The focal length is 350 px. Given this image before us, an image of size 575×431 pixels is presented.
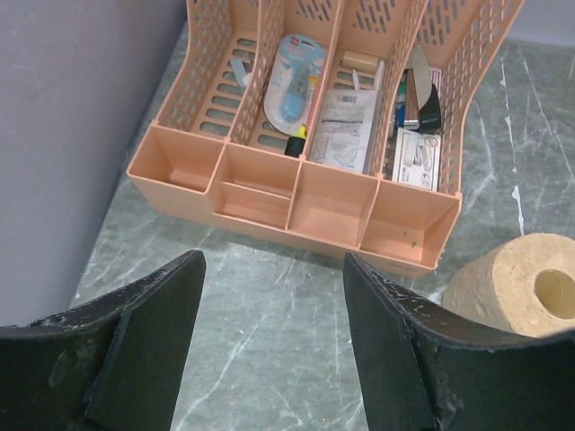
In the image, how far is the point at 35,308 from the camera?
1.140ft

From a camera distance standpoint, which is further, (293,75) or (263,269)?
(293,75)

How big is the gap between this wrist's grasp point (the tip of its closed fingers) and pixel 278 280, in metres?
0.251

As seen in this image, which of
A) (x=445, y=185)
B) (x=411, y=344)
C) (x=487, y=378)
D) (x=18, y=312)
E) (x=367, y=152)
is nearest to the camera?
(x=487, y=378)

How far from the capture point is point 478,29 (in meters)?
0.402

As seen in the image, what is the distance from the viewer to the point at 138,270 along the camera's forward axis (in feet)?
1.288

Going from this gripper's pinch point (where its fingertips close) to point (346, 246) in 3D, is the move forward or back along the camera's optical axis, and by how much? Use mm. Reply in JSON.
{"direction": "forward", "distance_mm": 218}

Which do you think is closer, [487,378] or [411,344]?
[487,378]

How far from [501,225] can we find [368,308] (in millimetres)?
411

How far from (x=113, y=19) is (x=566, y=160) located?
0.604 m

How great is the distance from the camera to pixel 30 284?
13.21 inches

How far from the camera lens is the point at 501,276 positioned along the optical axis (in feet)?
0.974

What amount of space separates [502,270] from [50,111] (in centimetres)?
43.2

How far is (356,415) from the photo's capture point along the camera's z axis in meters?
0.345

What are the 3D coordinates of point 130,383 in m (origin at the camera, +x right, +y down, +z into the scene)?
(-0.037, 0.039, 0.082)

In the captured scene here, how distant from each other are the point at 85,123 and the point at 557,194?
58.1 cm

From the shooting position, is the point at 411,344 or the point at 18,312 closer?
the point at 411,344

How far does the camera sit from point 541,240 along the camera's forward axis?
1.021 feet

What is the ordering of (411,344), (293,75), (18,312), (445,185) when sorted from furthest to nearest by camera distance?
(293,75)
(445,185)
(18,312)
(411,344)

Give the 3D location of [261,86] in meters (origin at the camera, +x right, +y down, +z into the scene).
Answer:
(-0.032, -0.172, 0.460)

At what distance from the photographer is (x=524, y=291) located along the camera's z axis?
0.956 ft

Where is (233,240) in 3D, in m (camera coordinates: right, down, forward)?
(-0.062, 0.026, 0.411)

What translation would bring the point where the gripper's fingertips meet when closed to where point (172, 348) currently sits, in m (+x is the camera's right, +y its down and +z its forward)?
(-0.037, 0.023, -0.038)

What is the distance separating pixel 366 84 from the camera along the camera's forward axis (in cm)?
50.2

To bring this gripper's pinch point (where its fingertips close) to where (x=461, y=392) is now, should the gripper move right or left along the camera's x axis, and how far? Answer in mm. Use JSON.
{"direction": "right", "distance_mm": 26}

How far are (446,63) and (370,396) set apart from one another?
1.703ft

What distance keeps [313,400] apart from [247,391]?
6.6 cm
